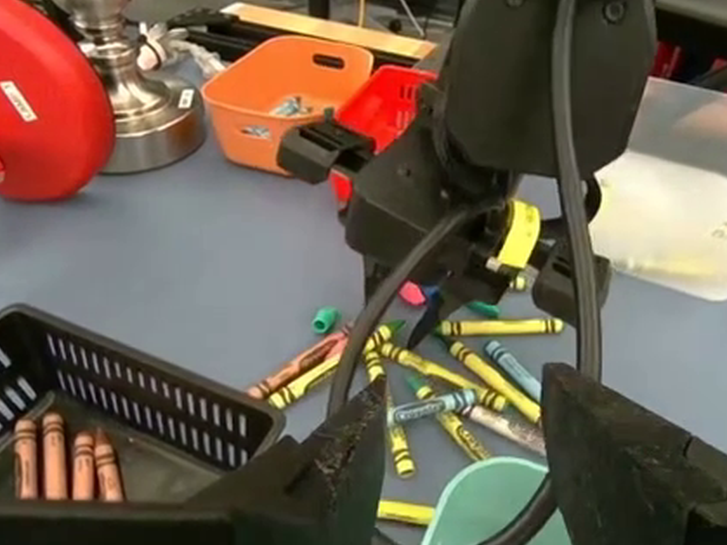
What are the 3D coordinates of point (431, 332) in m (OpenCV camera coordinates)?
(0.039, 0.035, 0.321)

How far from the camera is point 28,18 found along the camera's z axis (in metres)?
0.352

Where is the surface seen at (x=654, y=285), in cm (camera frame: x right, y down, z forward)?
(20.7, 0.9, 38.5)

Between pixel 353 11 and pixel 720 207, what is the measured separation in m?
2.536

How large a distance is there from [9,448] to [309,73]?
412 mm

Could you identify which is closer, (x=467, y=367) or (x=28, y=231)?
(x=467, y=367)

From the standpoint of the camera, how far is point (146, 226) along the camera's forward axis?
0.419 meters

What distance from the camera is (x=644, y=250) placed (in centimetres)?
37.3

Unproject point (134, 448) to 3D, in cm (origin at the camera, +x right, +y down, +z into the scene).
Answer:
(-11.3, 8.8, 28.3)

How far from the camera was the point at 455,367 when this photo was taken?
0.329 m

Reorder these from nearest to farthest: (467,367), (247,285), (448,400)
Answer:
(448,400)
(467,367)
(247,285)

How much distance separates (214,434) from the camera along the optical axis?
0.858 feet

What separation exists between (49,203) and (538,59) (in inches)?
15.53

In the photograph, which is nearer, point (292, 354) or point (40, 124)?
point (292, 354)

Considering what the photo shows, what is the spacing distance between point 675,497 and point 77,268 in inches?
15.70

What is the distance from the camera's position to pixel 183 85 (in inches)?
20.30

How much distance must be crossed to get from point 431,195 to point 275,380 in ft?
0.488

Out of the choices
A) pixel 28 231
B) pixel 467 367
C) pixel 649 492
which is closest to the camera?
pixel 649 492

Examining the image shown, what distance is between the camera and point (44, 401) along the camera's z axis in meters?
0.299

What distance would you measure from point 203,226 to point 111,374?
16.9cm

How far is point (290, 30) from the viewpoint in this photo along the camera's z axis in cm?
68.7

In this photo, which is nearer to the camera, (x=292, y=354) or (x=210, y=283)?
(x=292, y=354)

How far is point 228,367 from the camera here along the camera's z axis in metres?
0.326
